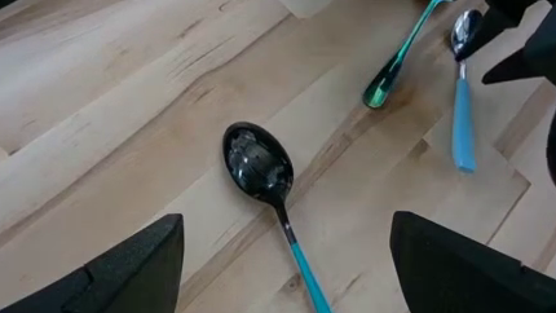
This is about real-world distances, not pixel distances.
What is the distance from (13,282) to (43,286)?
16 mm

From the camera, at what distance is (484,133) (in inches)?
13.84

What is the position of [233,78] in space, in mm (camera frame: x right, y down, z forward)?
(-34, -58, 309)

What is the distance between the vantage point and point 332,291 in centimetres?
27.5

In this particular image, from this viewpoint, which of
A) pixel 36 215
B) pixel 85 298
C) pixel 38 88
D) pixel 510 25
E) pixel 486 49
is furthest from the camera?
pixel 486 49

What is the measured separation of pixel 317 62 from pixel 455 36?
0.437 feet

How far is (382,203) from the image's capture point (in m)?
0.31

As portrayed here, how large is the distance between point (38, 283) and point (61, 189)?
5.7 cm

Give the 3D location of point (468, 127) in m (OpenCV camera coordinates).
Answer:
(0.150, -0.023, 0.341)

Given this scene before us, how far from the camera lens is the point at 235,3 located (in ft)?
1.09

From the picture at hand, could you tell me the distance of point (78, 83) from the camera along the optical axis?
0.28 meters

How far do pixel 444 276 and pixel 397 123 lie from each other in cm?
26.0

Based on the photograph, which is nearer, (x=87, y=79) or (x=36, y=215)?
(x=36, y=215)

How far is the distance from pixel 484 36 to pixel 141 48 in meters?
0.25

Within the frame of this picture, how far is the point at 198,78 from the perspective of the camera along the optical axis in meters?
0.30

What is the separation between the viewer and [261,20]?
333mm

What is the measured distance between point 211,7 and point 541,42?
22.2 centimetres

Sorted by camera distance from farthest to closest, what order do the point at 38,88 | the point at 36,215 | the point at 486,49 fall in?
the point at 486,49 → the point at 38,88 → the point at 36,215

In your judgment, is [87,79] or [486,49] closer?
[87,79]

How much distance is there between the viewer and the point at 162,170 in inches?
10.73

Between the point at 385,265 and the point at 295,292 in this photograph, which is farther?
the point at 385,265

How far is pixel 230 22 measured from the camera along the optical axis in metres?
0.33

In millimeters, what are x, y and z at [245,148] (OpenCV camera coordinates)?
(-23, -6, 281)
